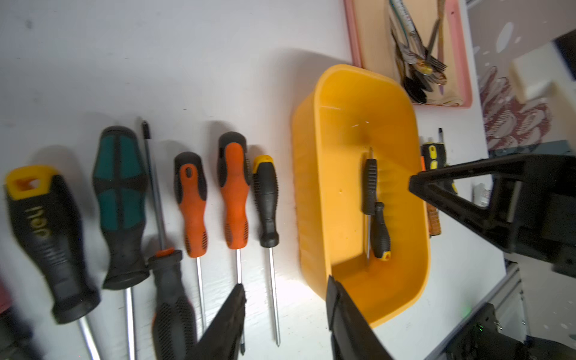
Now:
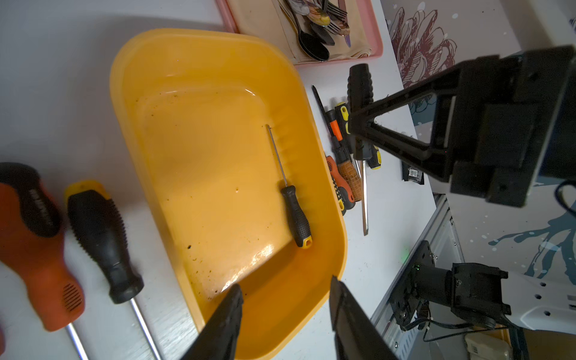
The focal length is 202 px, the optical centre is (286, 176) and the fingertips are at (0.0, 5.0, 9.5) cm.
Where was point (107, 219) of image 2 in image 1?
[274, 184]
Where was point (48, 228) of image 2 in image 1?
[248, 179]
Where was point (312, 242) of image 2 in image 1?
[390, 257]
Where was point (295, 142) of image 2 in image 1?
[395, 166]
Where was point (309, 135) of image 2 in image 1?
[409, 163]
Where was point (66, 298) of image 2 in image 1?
[244, 230]
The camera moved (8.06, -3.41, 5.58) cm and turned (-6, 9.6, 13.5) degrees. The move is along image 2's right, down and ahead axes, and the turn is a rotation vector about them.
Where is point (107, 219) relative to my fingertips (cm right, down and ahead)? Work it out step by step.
Match in image 1: (274, 184)
Lens distortion: small
Without the rotation = (274, 184) rotated by (6, -9.6, -13.5) degrees = (239, 170)
Disparity in x = 239 − 107 = 132 px
Pixels from centre = 239 − 286 = -47 px
Depth = (focal length × move right − pixels from centre × move ahead) / disparity = (202 × 8.06 − (-47) × 5.58) / 132 = (1628.12 − (-262.26)) / 132 = 1890.38 / 132 = 14.3 cm
Right of the camera ≈ -12.7 cm
Down from the camera ≈ 2.8 cm
Offset = (right, down, depth) − fingertips = (-12.7, 2.8, 14.3) − (0.0, 5.0, 9.5) = (-12.7, -2.2, 4.8) cm
Would the fingertips close on that exact spot? no
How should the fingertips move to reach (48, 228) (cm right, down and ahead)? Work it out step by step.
Match in image 1: (248, 179)
Lens distortion: small
Without the rotation = (248, 179) rotated by (6, -9.6, -13.5) degrees = (211, 171)
Disparity in x = 211 − 48 = 163 px
Pixels from centre = 211 − 286 = -75 px
Depth = (focal length × move right − pixels from centre × move ahead) / disparity = (202 × 8.06 − (-75) × 5.58) / 163 = (1628.12 − (-418.5)) / 163 = 2046.62 / 163 = 12.6 cm
Right of the camera ≈ -14.9 cm
Down from the camera ≈ 3.1 cm
Offset = (right, down, depth) − fingertips = (-14.9, 3.1, 12.6) − (0.0, 5.0, 9.5) = (-14.9, -1.9, 3.1) cm
Would the fingertips close on that exact spot? no
